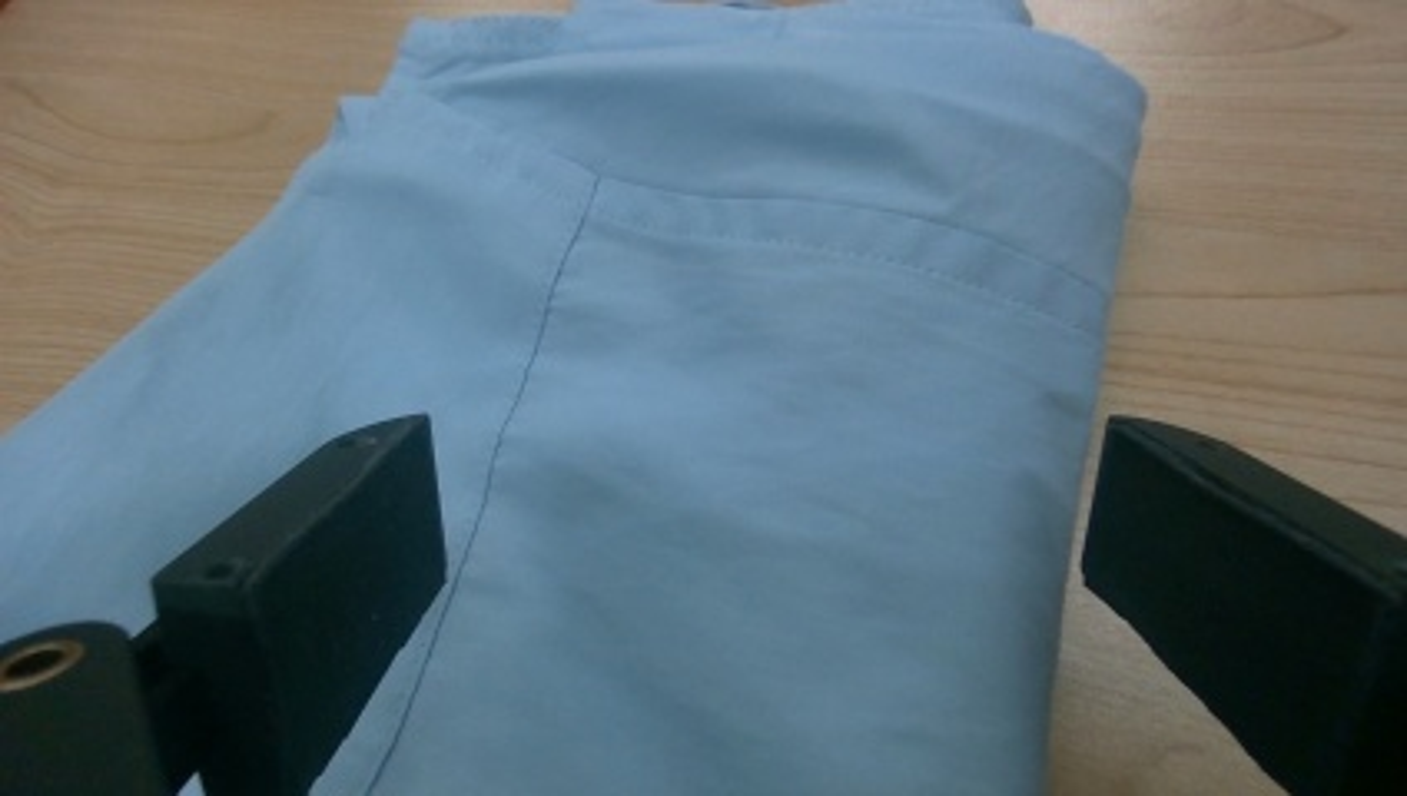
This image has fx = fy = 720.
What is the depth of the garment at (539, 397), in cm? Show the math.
Real size ≈ 15.8 cm
Edge pixels: (61, 397), (1093, 397)
Apparent size = 1093 − 61 = 1032 px
Depth = focal length × real size / apparent size = 720 × 15.8 / 1032 = 11.0 cm
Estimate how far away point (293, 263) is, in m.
0.13
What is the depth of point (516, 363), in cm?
12.4
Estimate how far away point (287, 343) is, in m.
0.12
